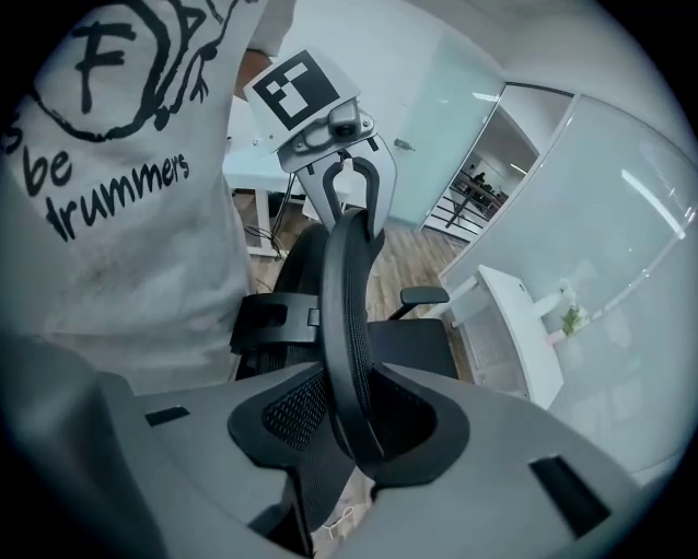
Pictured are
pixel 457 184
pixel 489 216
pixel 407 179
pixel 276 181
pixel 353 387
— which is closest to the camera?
pixel 353 387

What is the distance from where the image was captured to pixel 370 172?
0.164m

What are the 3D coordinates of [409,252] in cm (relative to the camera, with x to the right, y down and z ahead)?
(72.4, -32.8, 188.6)

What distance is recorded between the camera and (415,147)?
1.364 meters

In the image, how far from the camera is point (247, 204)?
1.595m

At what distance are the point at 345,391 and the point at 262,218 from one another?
3.681 feet

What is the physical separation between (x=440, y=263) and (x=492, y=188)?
198.71 inches

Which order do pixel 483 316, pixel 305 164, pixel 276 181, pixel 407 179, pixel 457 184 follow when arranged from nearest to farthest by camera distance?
pixel 305 164 → pixel 276 181 → pixel 483 316 → pixel 407 179 → pixel 457 184

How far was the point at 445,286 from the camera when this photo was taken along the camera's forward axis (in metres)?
1.671

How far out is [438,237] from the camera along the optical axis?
2.338 metres

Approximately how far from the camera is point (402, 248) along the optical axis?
6.157 feet

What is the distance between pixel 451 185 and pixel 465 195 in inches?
13.62

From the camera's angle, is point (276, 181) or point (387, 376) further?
point (276, 181)

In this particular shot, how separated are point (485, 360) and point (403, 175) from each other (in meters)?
2.030

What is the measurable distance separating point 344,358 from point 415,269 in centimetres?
180.4

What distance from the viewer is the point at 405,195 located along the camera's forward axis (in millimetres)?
1827

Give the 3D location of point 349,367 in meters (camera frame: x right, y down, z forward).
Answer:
(0.000, 0.050, 0.088)

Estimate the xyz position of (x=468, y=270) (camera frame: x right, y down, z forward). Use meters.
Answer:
(1.152, -0.086, 1.380)

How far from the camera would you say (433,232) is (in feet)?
7.849

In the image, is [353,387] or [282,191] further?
[282,191]

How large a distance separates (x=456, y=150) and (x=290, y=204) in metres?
1.980

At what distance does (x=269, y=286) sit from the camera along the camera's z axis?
1127mm
